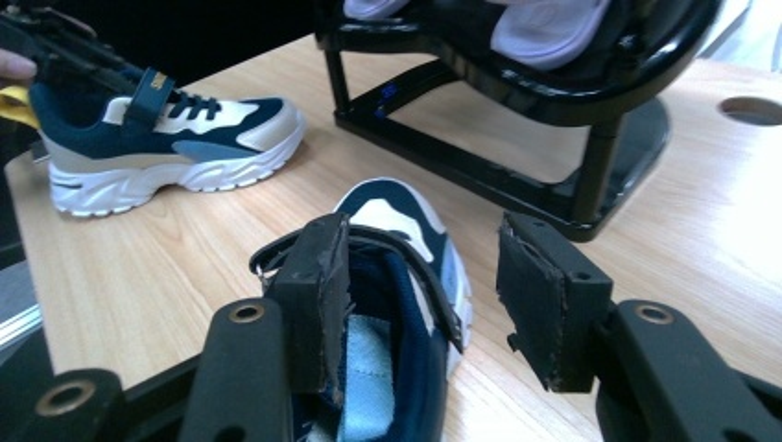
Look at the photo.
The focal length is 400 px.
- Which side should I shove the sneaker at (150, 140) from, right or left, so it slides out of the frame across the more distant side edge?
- Left.
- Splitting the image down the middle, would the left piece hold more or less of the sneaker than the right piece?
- More.
